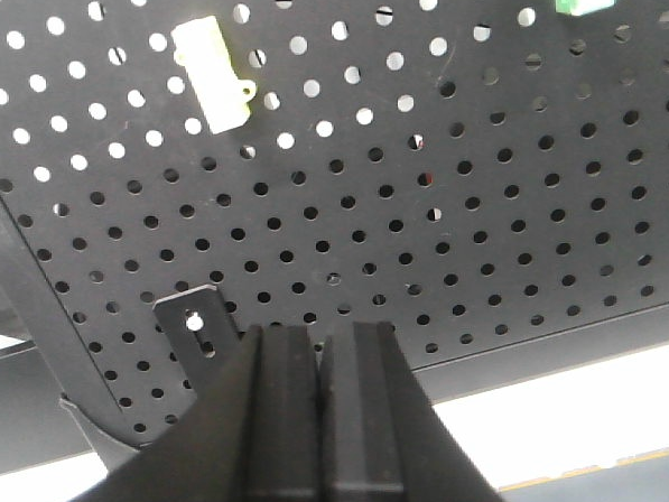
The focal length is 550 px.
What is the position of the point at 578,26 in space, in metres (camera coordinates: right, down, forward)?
(0.079, -0.073, 0.179)

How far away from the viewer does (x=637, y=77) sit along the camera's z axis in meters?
0.207

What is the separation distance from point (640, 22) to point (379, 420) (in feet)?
0.608

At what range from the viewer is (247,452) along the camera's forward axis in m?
0.075

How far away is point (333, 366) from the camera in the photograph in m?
0.095

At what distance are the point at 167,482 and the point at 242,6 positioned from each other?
158 millimetres

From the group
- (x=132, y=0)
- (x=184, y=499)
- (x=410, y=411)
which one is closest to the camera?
(x=184, y=499)

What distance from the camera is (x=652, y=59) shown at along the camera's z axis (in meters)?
0.206

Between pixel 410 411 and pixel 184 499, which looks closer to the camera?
pixel 184 499

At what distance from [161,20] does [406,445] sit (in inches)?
6.55

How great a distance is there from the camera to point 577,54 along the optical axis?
184 millimetres

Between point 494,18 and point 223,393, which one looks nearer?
point 223,393

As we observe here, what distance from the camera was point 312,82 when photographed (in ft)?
0.652

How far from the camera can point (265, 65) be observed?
0.627 feet

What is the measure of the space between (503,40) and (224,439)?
167 mm

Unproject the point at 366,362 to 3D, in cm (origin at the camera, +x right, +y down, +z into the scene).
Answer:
(0.6, 1.9, 9.5)

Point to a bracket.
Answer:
[198, 318]

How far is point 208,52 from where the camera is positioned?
0.160 meters
